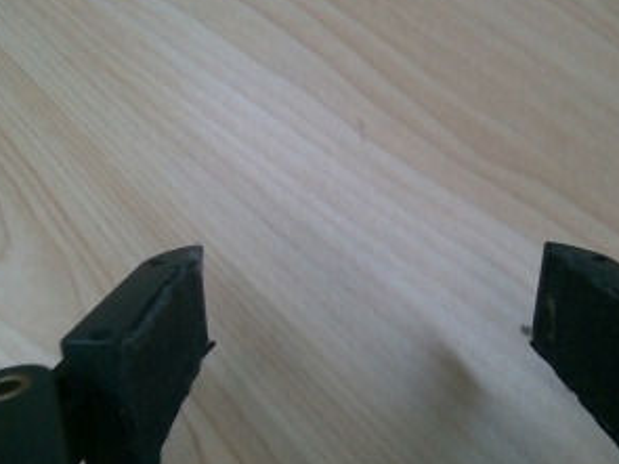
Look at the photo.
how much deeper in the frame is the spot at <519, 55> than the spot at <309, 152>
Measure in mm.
29
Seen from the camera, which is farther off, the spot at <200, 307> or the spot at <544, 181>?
spot at <544, 181>
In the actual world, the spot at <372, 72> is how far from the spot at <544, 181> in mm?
72
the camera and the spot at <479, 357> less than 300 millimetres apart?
yes
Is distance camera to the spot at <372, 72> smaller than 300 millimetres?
yes
